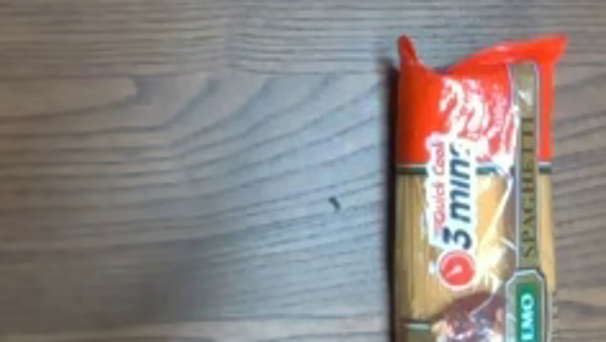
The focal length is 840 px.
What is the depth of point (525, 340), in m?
0.41
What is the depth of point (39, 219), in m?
0.41
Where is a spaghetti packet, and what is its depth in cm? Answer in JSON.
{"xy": [473, 263], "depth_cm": 41.0}
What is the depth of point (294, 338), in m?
0.43
